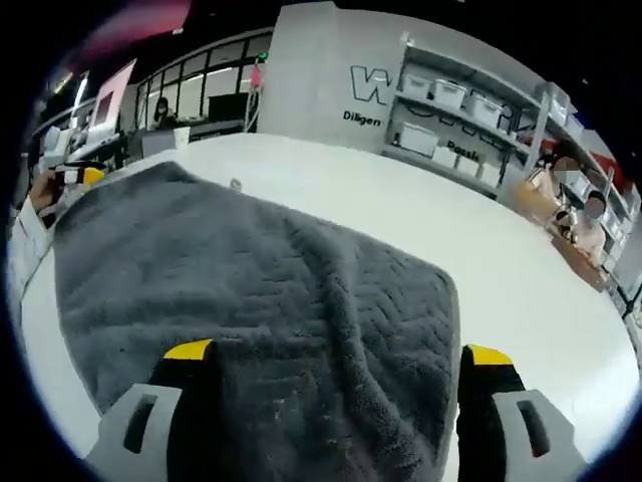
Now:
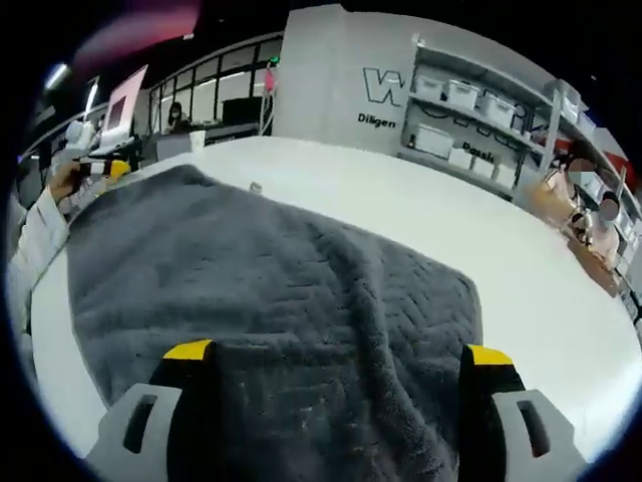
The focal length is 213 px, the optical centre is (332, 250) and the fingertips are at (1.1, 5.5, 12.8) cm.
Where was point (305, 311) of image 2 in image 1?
[278, 306]
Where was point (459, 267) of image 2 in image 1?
[438, 262]
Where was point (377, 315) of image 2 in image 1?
[349, 309]
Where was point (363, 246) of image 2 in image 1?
[337, 242]
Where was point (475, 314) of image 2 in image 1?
[452, 308]
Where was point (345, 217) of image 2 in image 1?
[323, 213]
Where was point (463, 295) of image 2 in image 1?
[440, 289]
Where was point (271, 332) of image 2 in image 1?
[245, 326]
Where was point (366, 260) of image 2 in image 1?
[340, 256]
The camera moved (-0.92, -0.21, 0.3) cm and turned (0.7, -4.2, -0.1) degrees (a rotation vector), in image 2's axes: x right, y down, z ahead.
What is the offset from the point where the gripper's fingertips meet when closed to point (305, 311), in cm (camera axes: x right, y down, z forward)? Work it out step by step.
Same point in image 1: (278, 306)
Lens distortion: too large to triangulate
Depth by eye ≈ 15.9 cm
Right of the camera ≈ -2.1 cm
Down from the camera ≈ 4.7 cm
Offset = (right, down, depth) - fingertips = (-2.1, 4.7, 15.9) - (1.1, 5.5, 12.8) = (-3.2, -0.8, 3.1) cm
Between the fingers? no
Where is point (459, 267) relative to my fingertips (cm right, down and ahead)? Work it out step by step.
Same point in image 1: (438, 262)
Lens distortion: too large to triangulate
Depth by eye ≈ 24.4 cm
Right of the camera ≈ 16.8 cm
Down from the camera ≈ 2.2 cm
Offset = (right, down, depth) - fingertips = (16.8, 2.2, 24.4) - (1.1, 5.5, 12.8) = (15.7, -3.3, 11.6) cm
Between the fingers? no
